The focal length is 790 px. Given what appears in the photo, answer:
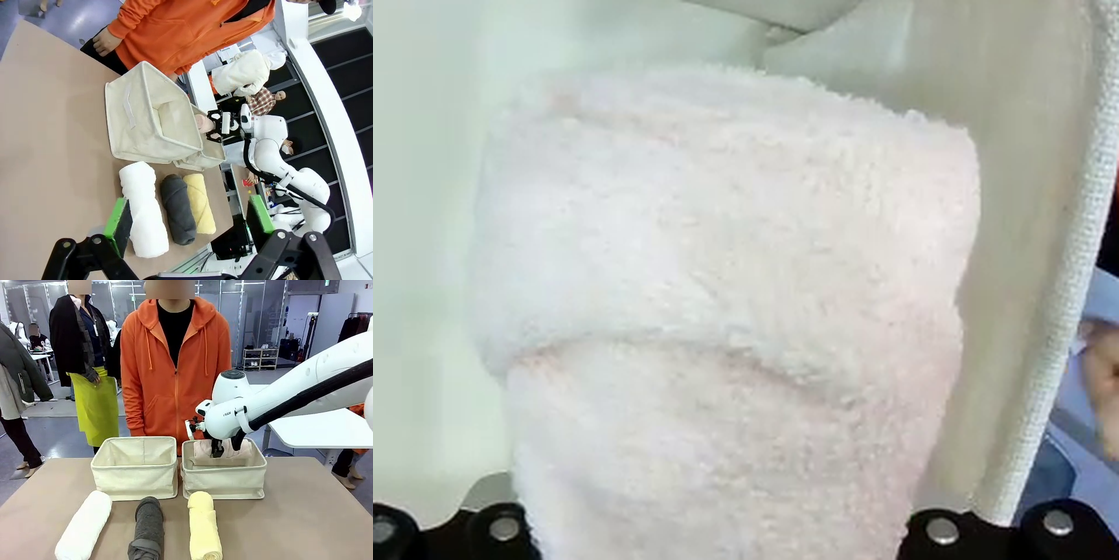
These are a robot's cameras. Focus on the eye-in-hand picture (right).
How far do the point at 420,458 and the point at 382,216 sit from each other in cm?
8.0

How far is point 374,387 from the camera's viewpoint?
21.6 cm

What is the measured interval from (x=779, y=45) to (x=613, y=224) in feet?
0.467

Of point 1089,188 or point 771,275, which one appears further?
point 1089,188

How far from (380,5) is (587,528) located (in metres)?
0.147

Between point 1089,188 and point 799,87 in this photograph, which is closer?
point 799,87

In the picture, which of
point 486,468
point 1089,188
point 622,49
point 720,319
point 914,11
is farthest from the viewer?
point 486,468

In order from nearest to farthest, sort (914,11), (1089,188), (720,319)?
(720,319), (1089,188), (914,11)

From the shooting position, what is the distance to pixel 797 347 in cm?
9.9

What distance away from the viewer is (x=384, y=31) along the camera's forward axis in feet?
0.594

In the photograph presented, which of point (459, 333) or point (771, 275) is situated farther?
point (459, 333)

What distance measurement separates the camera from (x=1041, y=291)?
6.54 inches

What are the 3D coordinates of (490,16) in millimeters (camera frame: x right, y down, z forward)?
(-66, -68, 191)

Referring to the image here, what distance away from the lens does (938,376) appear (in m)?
0.107

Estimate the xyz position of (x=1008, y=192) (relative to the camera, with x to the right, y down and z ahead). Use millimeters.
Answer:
(58, -19, 170)

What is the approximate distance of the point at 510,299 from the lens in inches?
4.19

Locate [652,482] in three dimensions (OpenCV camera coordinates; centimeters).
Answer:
(-1.2, 2.6, 9.8)

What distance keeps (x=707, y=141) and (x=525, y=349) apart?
38mm

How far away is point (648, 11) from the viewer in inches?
8.26

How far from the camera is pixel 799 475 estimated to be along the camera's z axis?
0.326ft

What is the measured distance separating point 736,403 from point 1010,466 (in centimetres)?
10.4

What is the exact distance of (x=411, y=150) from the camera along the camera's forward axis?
19.6 centimetres
